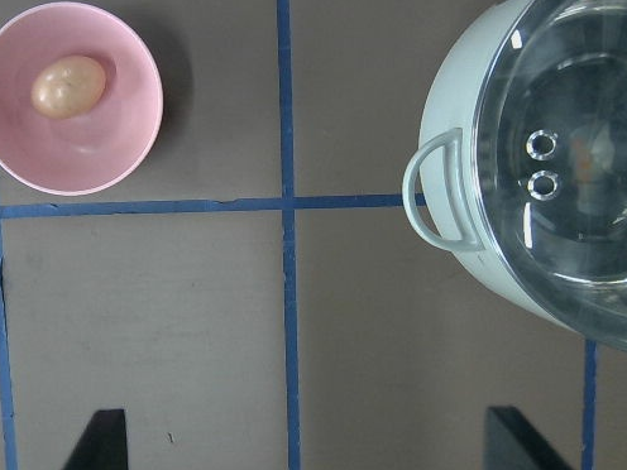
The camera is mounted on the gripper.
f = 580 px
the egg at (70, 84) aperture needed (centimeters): 5.8
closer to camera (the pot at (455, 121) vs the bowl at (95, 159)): pot
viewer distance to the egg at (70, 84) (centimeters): 43.8
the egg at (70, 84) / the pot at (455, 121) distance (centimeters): 27.7
